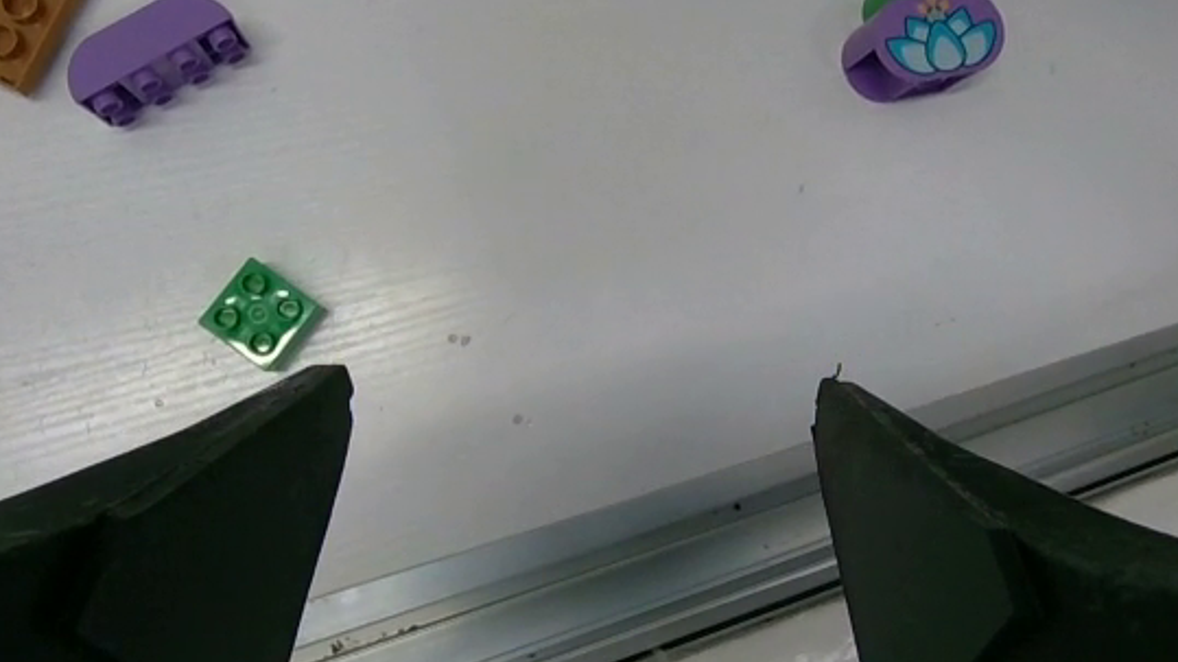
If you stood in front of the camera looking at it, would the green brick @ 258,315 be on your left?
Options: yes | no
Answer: no
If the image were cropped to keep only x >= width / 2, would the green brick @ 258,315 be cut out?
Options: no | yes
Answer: yes
